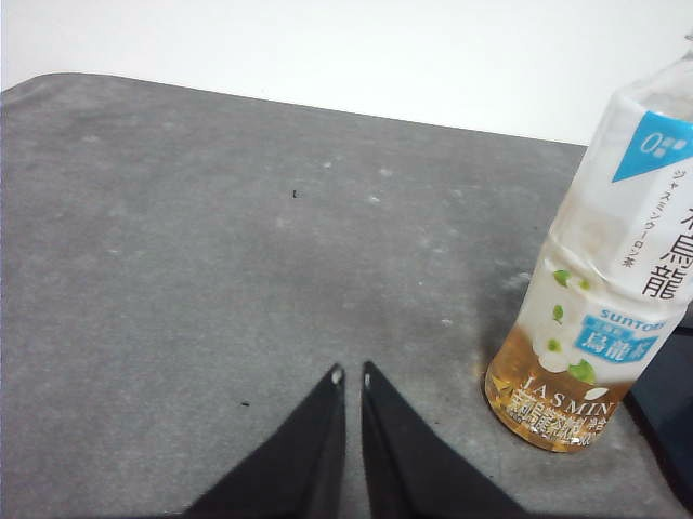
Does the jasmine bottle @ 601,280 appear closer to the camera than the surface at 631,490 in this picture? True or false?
True.
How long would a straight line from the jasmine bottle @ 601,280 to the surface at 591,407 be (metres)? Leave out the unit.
0.068
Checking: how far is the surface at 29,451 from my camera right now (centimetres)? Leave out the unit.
21.7
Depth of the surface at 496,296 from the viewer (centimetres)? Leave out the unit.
37.1
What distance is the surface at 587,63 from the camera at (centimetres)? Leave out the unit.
67.4
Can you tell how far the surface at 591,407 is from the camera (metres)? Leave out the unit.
0.234
